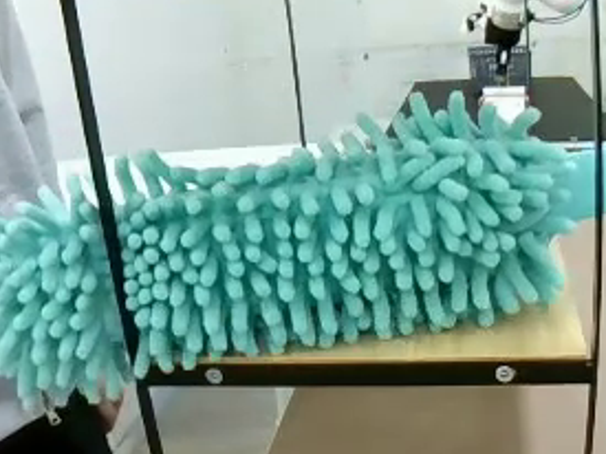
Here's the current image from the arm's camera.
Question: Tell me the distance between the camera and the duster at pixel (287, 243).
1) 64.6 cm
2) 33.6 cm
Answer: 2)

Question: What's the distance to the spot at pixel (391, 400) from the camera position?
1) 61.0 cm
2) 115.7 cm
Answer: 1)

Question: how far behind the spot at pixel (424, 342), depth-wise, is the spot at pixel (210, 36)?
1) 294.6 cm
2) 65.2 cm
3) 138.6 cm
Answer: 1)

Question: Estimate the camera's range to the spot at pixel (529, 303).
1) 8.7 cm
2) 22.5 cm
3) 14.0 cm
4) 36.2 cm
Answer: 4)

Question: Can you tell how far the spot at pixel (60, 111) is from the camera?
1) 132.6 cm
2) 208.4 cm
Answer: 2)

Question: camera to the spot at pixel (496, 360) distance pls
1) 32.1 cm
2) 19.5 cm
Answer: 1)

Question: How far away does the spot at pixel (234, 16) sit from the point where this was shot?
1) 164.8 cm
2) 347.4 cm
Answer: 2)

